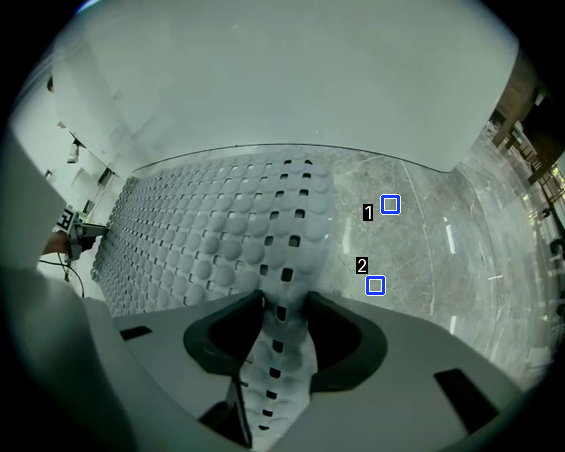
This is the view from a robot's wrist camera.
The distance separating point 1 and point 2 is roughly 9.3 centimeters.
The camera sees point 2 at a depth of 10.4 centimeters.
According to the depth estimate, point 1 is 13.0 centimeters from the camera.
